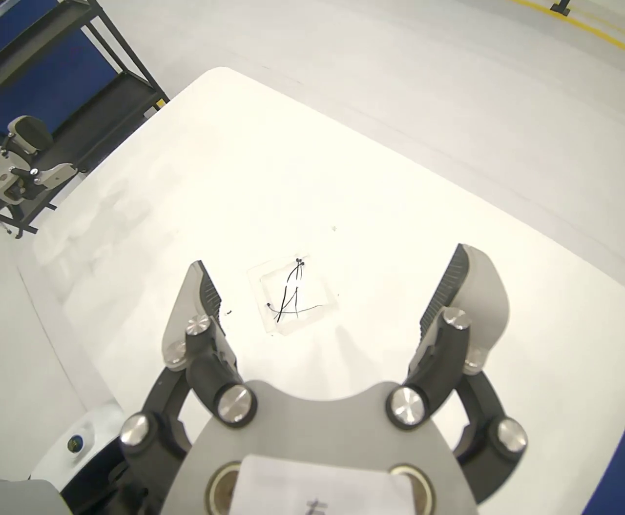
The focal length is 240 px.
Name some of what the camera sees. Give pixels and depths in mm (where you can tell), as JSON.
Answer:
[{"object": "dark shelf rack", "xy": [107, 112], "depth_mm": 1018}, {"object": "zip ties", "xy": [291, 298]}]

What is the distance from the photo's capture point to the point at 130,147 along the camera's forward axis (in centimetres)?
50.3

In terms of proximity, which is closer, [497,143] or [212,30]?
[497,143]

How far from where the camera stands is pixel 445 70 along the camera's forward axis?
142.5cm

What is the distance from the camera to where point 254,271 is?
372 mm

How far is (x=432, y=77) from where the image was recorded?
4.656 feet

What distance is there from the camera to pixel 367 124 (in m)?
1.351

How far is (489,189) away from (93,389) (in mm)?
2123

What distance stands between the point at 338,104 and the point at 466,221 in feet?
4.516

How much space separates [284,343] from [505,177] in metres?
1.337

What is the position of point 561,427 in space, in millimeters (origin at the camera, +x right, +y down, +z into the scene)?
(287, 219, 261)

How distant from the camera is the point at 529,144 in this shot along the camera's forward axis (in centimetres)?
118.6

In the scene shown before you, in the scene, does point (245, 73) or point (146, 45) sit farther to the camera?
point (146, 45)

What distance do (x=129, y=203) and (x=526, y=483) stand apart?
29.95 inches

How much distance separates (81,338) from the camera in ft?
1.197

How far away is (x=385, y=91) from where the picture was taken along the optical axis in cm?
141.8

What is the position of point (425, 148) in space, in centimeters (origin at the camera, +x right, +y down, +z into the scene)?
(54.7, -54.0, 125.3)

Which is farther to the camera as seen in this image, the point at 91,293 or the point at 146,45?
the point at 146,45
